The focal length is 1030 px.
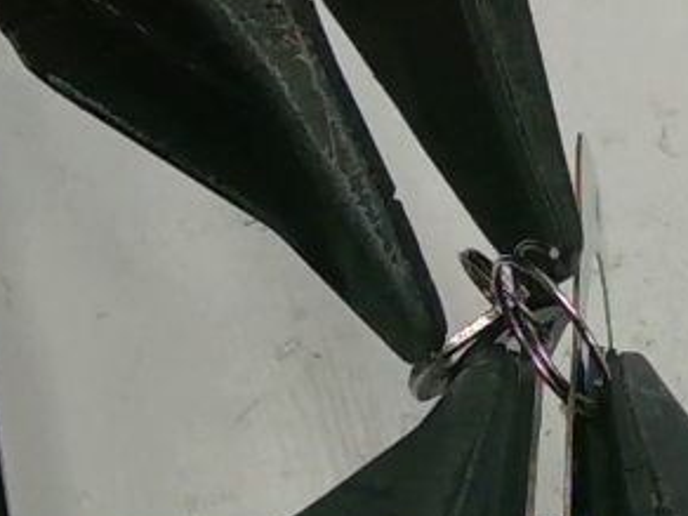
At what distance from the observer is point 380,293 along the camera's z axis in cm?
12.6

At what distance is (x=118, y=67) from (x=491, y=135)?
5.5 centimetres

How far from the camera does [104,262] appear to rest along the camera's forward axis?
44.7 cm

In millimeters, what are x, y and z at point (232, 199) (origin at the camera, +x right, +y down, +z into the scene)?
(-14, -8, 149)

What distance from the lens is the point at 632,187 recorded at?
486 millimetres

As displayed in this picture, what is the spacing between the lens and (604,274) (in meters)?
0.457

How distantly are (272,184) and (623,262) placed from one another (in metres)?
0.351

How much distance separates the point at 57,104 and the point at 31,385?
132mm

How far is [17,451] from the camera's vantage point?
40.7 centimetres

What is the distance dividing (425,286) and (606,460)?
3.1cm

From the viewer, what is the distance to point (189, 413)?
0.417m

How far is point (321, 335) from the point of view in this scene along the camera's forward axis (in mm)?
437

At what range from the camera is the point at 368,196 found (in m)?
0.120

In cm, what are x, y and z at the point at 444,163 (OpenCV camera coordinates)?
(1.4, -1.3, 14.5)

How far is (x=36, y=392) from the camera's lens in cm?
41.8

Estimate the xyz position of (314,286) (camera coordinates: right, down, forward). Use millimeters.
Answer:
(-10, 12, 448)
